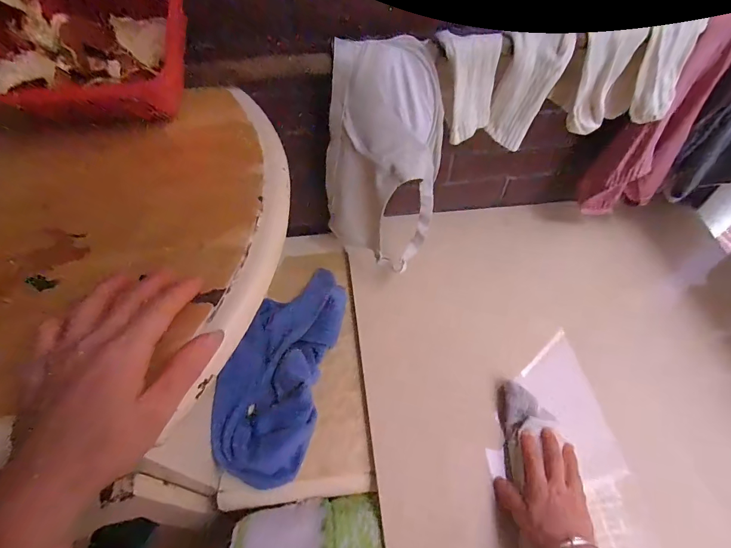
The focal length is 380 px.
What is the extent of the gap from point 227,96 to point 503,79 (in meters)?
0.34

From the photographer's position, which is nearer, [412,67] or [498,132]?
[412,67]

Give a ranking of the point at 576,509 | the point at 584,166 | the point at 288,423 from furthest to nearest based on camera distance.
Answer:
the point at 584,166 > the point at 288,423 > the point at 576,509

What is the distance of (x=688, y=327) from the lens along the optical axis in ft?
2.60

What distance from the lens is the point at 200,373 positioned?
0.24m

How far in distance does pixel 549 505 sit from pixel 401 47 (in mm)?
533

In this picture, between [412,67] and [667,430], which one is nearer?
[412,67]

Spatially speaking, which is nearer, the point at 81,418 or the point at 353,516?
the point at 81,418

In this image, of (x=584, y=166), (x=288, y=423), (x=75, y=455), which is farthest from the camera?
(x=584, y=166)

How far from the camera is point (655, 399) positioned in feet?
2.23

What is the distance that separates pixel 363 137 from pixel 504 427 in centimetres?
42.2

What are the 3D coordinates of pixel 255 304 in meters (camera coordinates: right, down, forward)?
(-0.084, 0.024, 0.291)

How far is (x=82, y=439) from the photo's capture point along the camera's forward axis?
7.35 inches

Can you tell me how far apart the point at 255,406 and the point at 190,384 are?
294mm

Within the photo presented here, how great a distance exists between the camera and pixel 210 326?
0.866 ft

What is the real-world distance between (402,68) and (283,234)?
0.26 metres

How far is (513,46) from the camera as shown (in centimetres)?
44.8

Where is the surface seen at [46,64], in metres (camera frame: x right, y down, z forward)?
(-0.307, -0.201, 0.365)

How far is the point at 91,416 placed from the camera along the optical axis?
7.45 inches

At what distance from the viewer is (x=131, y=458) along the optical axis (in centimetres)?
20.3

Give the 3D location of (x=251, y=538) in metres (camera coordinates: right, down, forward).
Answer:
(-0.126, 0.293, 0.420)

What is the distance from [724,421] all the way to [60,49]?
0.96m

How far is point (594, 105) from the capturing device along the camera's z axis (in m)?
0.50
